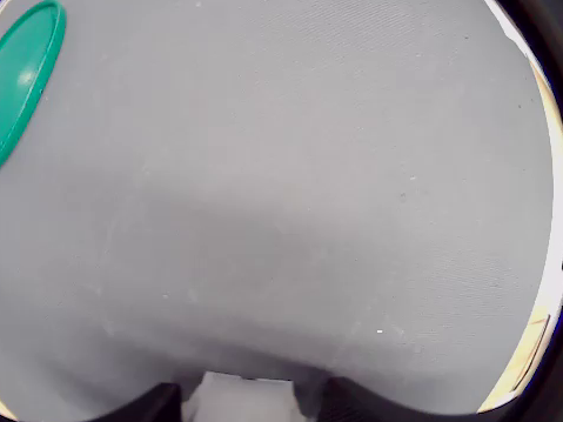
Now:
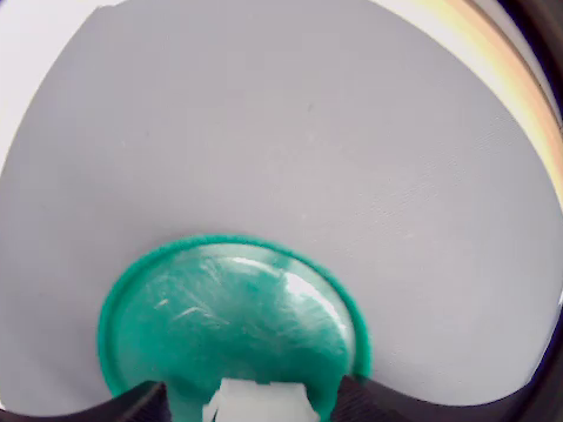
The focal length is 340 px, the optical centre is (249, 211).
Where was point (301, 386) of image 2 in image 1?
moved
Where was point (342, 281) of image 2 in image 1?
[60, 2]
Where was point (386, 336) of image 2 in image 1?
[85, 7]
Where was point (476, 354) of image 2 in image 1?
out of view
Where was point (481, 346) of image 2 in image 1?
out of view
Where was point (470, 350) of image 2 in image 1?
out of view
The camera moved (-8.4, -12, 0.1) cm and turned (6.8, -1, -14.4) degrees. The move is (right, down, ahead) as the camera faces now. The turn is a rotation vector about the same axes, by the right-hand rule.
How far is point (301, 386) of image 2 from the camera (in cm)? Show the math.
In image 1: it moved, so can't triangulate
Depth: about 8.6 cm
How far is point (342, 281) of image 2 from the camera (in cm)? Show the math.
In image 1: (60, 2)
Lens distortion: too large to triangulate
Depth: about 9.1 cm
